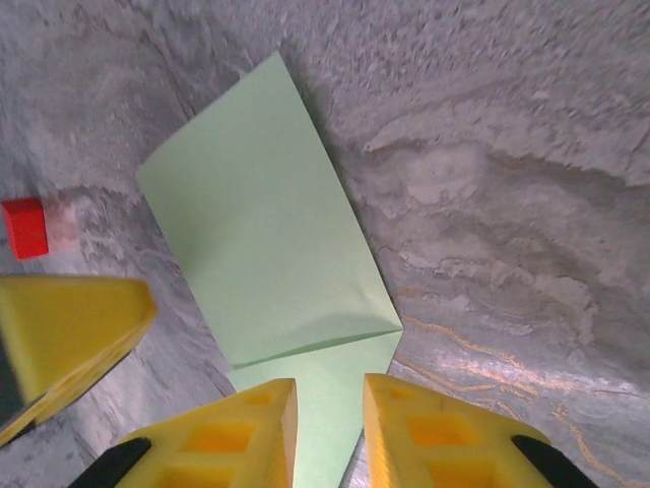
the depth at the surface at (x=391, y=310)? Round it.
0.14 m.
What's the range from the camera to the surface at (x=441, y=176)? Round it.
0.11 m.
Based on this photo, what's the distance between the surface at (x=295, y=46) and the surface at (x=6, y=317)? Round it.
0.12 m.
